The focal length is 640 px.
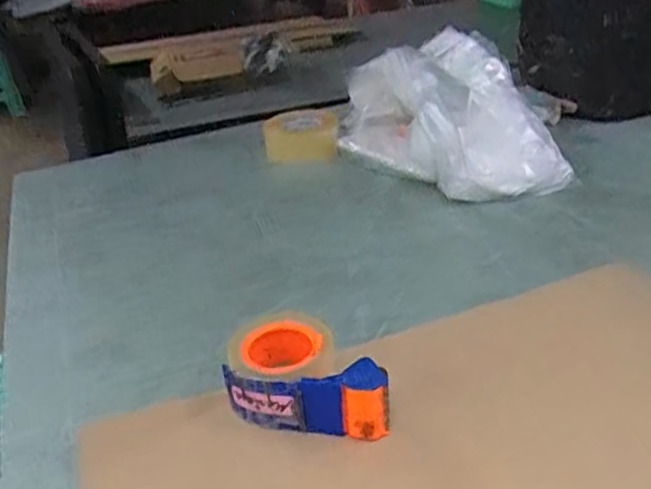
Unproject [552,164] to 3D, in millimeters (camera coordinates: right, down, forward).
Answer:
(351, -123, 995)

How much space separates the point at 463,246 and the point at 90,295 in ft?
2.316

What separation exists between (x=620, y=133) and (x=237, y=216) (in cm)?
74.9

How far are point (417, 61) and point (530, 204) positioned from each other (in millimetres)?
377

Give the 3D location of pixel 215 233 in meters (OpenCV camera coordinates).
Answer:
(-0.174, -0.018, 1.018)

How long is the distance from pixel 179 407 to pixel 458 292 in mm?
356

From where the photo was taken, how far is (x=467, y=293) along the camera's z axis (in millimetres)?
783

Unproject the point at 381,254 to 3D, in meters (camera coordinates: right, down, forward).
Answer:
(0.073, 0.013, 0.841)

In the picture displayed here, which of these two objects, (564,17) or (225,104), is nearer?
(564,17)

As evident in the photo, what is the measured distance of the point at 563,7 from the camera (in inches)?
49.88

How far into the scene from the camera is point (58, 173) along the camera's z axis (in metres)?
1.260

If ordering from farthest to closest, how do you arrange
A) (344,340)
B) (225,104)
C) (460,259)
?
(225,104), (460,259), (344,340)

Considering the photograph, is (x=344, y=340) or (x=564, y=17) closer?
(x=344, y=340)

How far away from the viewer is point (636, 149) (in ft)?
3.746

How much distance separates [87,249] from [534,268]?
769 millimetres

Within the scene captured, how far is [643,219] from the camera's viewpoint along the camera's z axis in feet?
3.003

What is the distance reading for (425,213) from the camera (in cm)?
92.5

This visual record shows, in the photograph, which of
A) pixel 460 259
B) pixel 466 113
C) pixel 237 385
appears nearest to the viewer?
pixel 237 385

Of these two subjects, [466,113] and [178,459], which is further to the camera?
[466,113]

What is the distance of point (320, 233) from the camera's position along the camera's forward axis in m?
0.909

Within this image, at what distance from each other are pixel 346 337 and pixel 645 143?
76.4 centimetres

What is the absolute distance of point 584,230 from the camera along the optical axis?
877 mm

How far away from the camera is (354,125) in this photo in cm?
125.9
